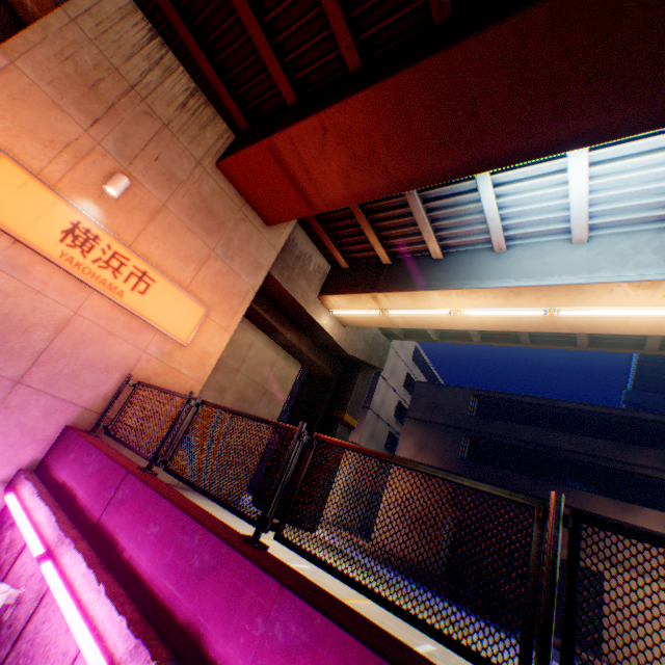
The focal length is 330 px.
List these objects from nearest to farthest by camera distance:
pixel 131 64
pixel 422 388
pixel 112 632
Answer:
pixel 112 632 → pixel 131 64 → pixel 422 388

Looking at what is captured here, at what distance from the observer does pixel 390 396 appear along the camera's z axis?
2983cm

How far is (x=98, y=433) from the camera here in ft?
21.6

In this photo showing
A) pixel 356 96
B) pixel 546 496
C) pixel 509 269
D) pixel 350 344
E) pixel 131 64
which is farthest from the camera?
pixel 546 496

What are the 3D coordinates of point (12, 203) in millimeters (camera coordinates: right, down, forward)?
(-5360, -2170, 5578)

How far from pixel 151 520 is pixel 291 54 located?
8873 millimetres

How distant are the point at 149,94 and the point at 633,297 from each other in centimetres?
1153

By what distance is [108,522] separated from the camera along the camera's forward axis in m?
4.13

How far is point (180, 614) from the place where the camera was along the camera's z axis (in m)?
2.93

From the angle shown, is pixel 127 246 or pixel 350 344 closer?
pixel 127 246

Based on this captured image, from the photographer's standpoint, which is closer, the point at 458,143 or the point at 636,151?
the point at 458,143

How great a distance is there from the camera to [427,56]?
5.09m

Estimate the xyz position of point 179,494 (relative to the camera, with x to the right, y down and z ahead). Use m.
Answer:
(-1.97, 2.07, 4.27)

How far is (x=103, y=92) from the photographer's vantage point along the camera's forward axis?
6.61 meters

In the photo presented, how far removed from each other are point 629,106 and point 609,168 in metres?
2.69

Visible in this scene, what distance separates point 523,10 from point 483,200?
404 centimetres

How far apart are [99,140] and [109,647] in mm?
7964

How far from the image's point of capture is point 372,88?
5.64 meters

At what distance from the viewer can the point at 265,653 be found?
2412 mm

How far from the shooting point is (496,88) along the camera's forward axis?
500cm

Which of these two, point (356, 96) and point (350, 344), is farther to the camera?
point (350, 344)

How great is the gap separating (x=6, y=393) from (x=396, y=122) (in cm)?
825

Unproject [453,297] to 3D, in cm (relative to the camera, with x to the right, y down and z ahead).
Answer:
(350, -101, 962)
